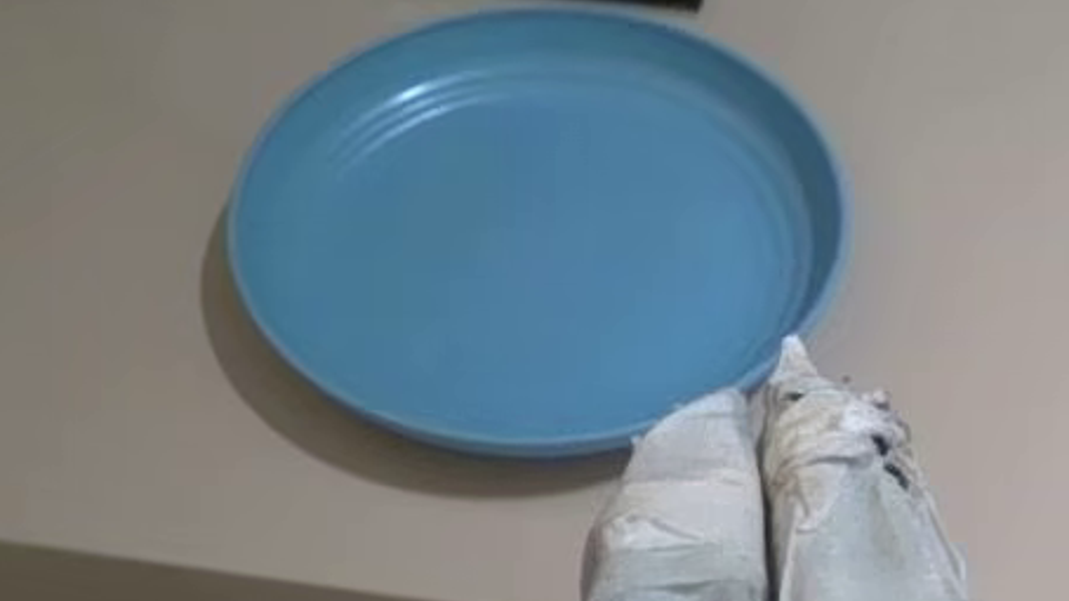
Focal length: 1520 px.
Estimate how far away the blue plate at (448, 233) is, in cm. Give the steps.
Physical size ≈ 19.1 cm
Edges: (229, 233), (844, 233)
Size in pixels = 844 - 229 = 615 px
Distance from the camera = focal length × physical size / size in pixels = 1520 × 19.1 / 615 = 47.2 cm
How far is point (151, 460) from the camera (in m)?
0.445
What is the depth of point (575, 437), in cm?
42.0
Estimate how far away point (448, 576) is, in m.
0.424
